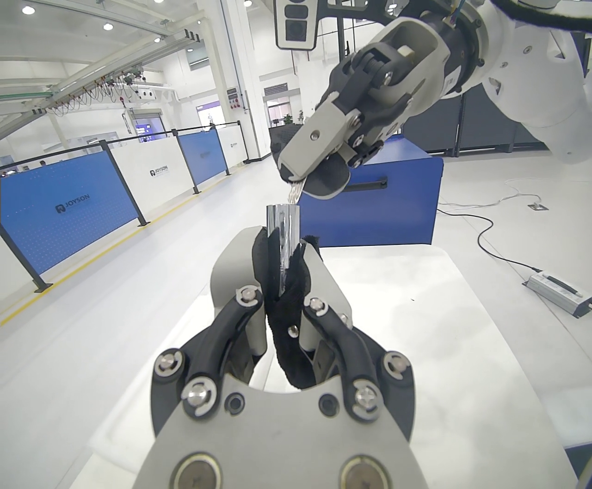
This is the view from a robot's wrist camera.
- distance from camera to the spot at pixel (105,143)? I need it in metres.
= 2.77
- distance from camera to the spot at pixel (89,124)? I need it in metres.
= 4.51
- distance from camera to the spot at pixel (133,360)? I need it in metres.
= 1.17
